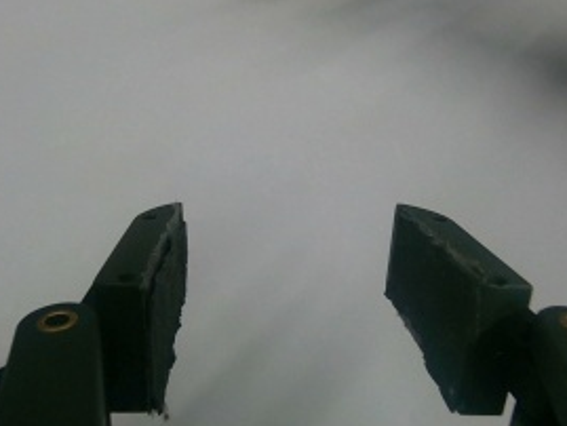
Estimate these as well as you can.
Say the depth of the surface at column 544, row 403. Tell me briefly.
Roughly 6.6 centimeters.
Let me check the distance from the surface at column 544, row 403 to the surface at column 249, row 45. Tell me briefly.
~28.0 centimeters
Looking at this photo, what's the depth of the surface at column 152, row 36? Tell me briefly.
Looks like 28.8 centimeters.
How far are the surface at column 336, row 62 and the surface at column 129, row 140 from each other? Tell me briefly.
Straight line: 15.1 centimeters.
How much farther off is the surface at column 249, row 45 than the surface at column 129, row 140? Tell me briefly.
Estimated 7.2 centimeters.
